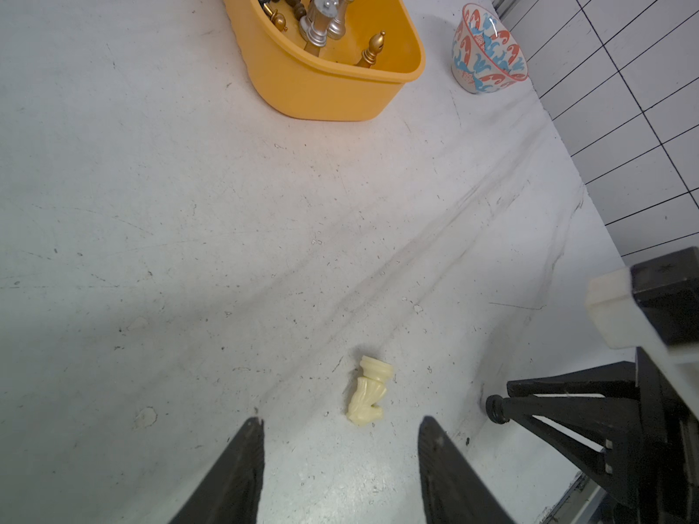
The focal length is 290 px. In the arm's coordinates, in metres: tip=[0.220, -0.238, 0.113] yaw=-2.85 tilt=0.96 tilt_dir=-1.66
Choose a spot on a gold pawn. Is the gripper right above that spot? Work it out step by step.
Gold pawn: pixel (376, 42)
Going straight down, the gripper lands at: (257, 414)
Gap right in the image: about 0.066 m
Gap up in the image: about 0.287 m
Image right, in the arm's axes = (cos(yaw), sin(yaw)) = (cos(-2.85), sin(-2.85)) = (-0.958, -0.287)
Image up, in the arm's axes = (-sin(yaw), cos(yaw)) = (0.287, -0.958)
Move = gap right * image right + gap up * image up = 0.066 * (-0.958, -0.287) + 0.287 * (0.287, -0.958) = (0.019, -0.294) m
Goal = tip + move = (0.220, -0.238) + (0.019, -0.294) = (0.239, -0.532) m
Length of the move = sqrt(0.019^2 + (-0.294)^2) = 0.295 m
Lined up (within 0.02 m)? 0.295 >= 0.02, so no
